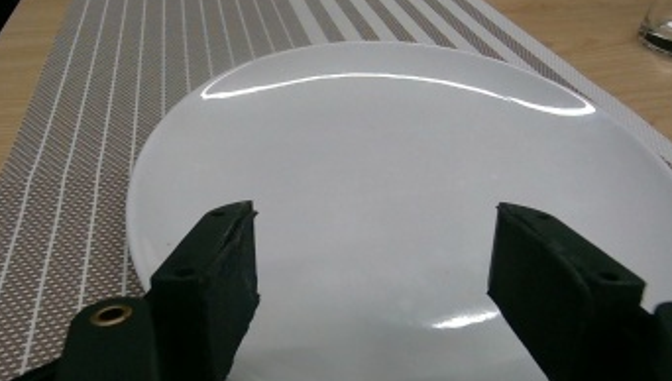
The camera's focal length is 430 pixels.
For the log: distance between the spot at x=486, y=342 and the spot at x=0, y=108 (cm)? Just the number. 23.9
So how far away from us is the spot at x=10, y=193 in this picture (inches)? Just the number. 6.5
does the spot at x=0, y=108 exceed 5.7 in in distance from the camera yes
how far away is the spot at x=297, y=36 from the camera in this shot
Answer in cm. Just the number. 27.8
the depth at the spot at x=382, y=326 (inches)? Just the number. 5.0
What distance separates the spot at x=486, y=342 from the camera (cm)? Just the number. 12.4
